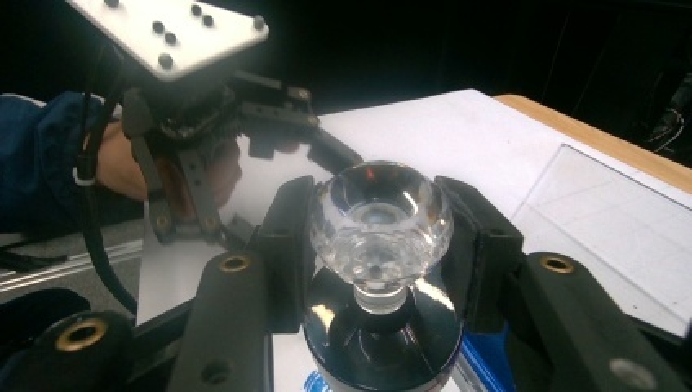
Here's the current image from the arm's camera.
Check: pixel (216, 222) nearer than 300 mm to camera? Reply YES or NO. YES
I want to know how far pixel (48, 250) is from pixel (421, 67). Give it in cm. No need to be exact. roughly 147 cm
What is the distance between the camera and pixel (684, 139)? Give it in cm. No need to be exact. I'd say 151 cm.
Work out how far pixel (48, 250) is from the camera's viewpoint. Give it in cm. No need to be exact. Around 120 cm.
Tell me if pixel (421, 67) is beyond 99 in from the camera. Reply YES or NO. NO
